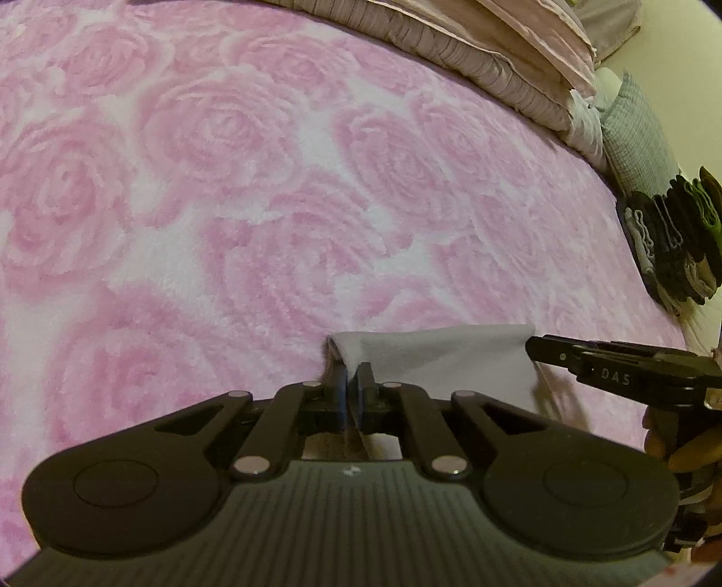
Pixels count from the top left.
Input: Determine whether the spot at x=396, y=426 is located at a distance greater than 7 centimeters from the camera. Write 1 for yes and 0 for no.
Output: 1
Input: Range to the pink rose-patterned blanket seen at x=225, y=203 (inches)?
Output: 6.7 inches
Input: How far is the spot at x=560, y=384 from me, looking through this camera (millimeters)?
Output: 241 millimeters
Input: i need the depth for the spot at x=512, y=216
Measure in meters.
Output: 0.316 meters
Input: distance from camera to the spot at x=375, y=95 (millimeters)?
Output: 291 millimeters
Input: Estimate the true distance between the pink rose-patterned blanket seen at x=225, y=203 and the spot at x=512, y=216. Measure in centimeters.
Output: 27.9 centimeters
